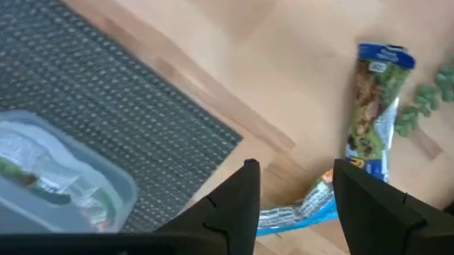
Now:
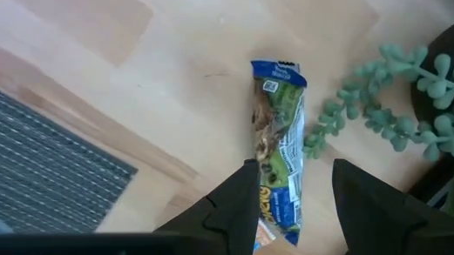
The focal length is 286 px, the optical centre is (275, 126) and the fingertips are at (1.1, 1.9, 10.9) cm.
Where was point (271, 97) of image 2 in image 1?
[378, 76]
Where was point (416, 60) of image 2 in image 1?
out of view
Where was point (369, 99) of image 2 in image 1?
out of view
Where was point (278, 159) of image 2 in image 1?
[374, 134]
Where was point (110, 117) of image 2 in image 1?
[227, 89]
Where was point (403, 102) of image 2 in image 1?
out of view
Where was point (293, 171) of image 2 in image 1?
[386, 146]
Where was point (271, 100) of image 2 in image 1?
[378, 80]
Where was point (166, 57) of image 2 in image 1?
[283, 38]
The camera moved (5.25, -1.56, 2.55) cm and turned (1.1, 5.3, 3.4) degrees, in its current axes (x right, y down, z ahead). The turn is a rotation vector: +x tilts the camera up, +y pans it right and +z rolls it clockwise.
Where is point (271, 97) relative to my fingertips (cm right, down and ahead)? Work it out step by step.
In image 1: (378, 76)
Lens distortion: small
With the camera's turn undone = (378, 76) rotated by (-1.1, -5.3, -3.4) degrees = (346, 78)
Parallax in x = 346 - 271 = 75 px
Pixels from centre = 346 - 275 = 71 px
Depth = (focal length * move right - pixels from centre * move ahead) / parallax = (286 * 5.25 - 71 * 2.55) / 75 = (1501.5 - 181.05) / 75 = 1320.45 / 75 = 17.6 cm
Right of the camera = (x - centre x) * depth / focal length = (271 - 275) * 17.6 / 286 = -0.2 cm
Down from the camera = (y - centre y) * depth / focal length = (97 - 126) * 17.6 / 286 = -1.8 cm
Offset = (right, down, depth) - fingertips = (-0.2, -1.8, 17.6) - (1.1, 1.9, 10.9) = (-1.3, -3.7, 6.7) cm
If I closed now, would that point be between the fingertips? no
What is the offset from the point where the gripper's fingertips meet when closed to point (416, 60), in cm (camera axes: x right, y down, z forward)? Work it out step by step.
In image 1: out of view, so can't triangulate
Estimated depth ~ 15.2 cm
Right of the camera = (x - centre x) * depth / focal length = (416 - 275) * 15.2 / 286 = 7.5 cm
Down from the camera = (y - centre y) * depth / focal length = (60 - 126) * 15.2 / 286 = -3.5 cm
Offset = (right, down, depth) - fingertips = (7.5, -3.5, 15.2) - (1.1, 1.9, 10.9) = (6.4, -5.4, 4.3) cm
If I closed now, would that point be between the fingertips? no
